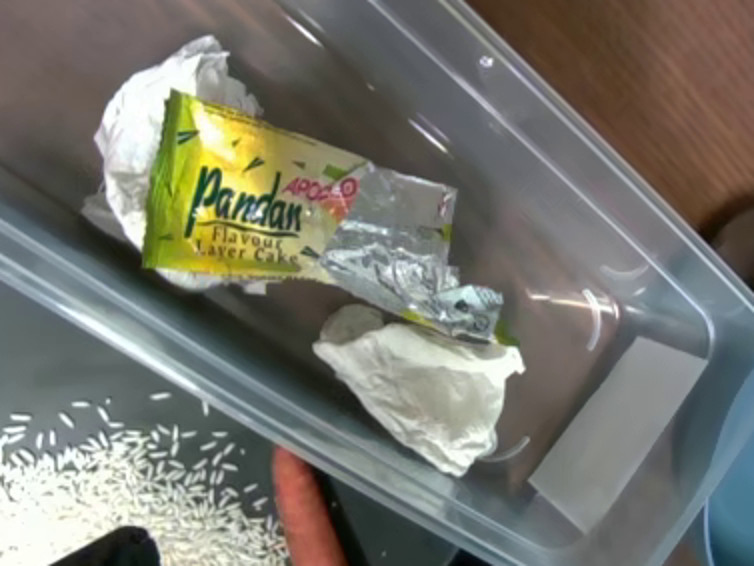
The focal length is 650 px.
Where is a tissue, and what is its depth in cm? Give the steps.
Pixel: (417, 379)
Edges: (315, 347), (498, 418)
Size in the image = √((498 − 315)² + (418 − 347)²) = 196 px
Physical size ≈ 8.1 cm
Depth = focal length × physical size / size in the image = 650 × 8.1 / 196 = 26.9 cm
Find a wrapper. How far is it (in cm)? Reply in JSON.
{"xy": [267, 199], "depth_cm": 22.7}
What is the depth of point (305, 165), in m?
0.233
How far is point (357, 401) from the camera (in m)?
0.283
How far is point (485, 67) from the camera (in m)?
0.205
